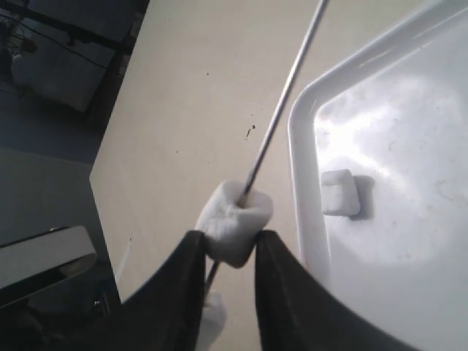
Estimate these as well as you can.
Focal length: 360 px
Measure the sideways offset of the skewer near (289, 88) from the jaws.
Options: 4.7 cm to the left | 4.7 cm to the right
4.7 cm to the right
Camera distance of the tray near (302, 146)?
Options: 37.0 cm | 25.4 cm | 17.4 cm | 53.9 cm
25.4 cm
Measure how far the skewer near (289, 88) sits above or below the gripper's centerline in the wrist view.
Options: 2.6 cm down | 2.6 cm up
2.6 cm up
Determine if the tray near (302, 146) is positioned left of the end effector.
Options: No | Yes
No
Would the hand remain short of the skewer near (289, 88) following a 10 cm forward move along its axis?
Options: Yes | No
Yes
